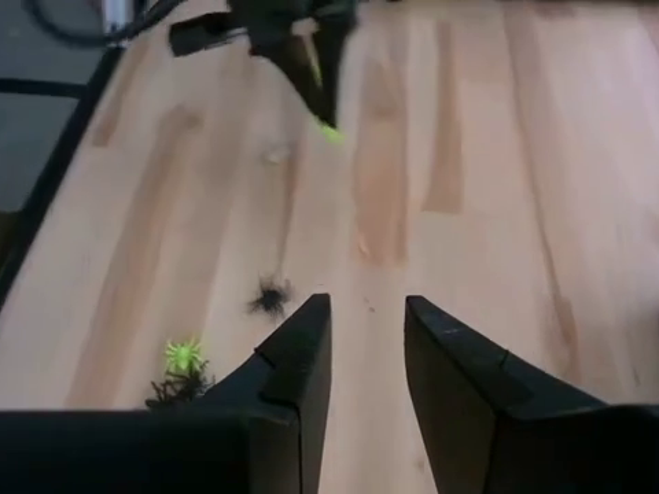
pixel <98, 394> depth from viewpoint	0.273 metres.
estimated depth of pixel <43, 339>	0.290 metres.
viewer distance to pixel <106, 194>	0.346 metres.
